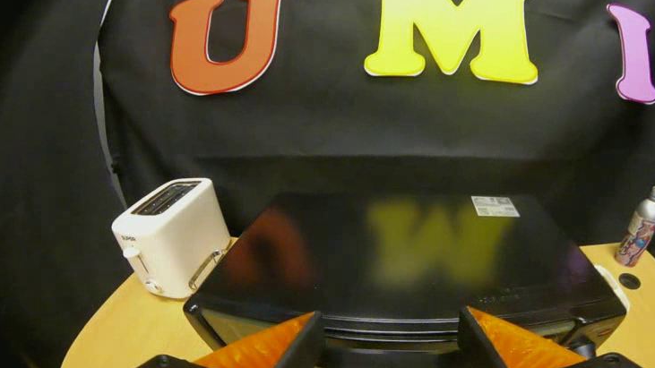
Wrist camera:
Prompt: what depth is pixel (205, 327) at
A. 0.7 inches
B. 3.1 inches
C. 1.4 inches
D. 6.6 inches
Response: D. 6.6 inches

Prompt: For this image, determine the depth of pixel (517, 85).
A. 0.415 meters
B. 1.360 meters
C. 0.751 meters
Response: A. 0.415 meters

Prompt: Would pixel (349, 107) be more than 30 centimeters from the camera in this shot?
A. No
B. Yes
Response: B. Yes

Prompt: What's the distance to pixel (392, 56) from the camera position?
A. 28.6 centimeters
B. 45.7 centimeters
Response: B. 45.7 centimeters

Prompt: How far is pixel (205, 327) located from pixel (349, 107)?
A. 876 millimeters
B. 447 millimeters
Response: B. 447 millimeters

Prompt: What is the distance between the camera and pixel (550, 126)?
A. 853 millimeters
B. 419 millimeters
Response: B. 419 millimeters

